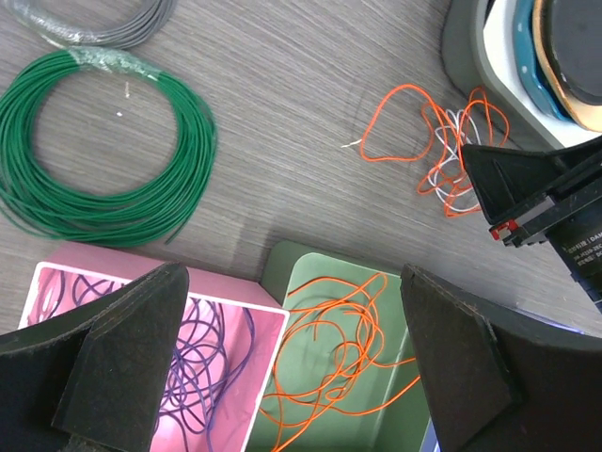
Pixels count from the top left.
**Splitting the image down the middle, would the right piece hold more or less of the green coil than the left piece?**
Less.

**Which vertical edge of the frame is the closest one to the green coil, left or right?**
Left.

